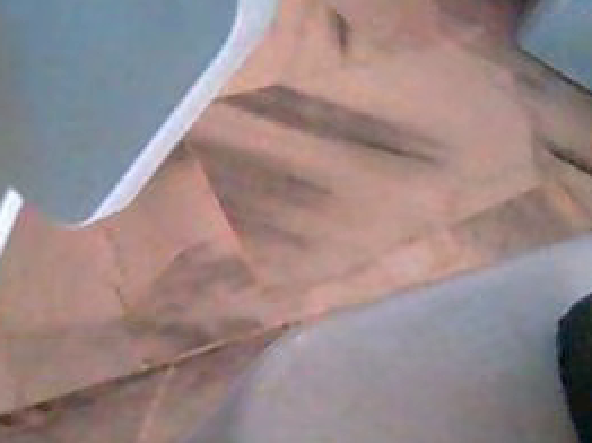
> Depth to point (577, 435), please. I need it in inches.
4 in
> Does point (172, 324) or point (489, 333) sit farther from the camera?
point (172, 324)
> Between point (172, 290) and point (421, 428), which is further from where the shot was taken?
point (172, 290)
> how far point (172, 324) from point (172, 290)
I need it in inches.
2 in
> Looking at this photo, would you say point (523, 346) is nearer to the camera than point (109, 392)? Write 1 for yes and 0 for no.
1
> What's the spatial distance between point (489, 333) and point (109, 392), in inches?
35 in
